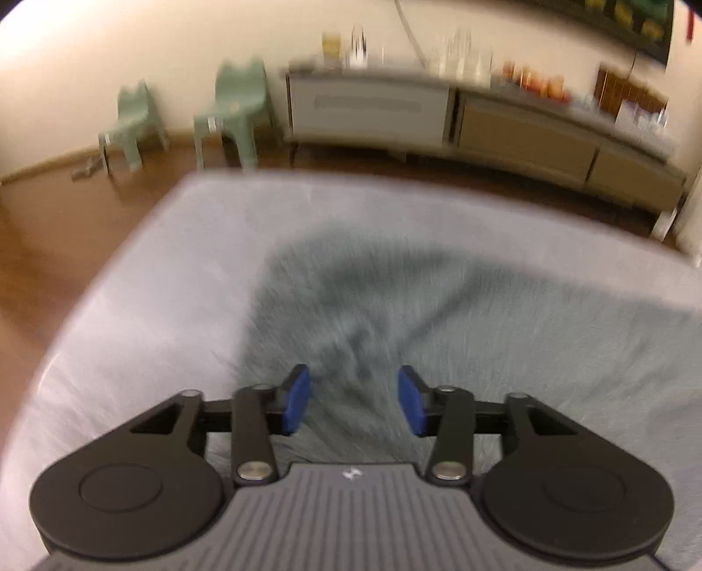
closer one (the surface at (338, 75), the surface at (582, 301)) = surface at (582, 301)
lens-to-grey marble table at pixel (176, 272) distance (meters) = 0.27
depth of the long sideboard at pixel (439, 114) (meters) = 1.03
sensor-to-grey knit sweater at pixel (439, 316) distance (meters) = 0.24
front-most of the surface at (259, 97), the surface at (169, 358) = surface at (169, 358)
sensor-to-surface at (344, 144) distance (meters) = 1.40
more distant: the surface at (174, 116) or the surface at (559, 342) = surface at (174, 116)
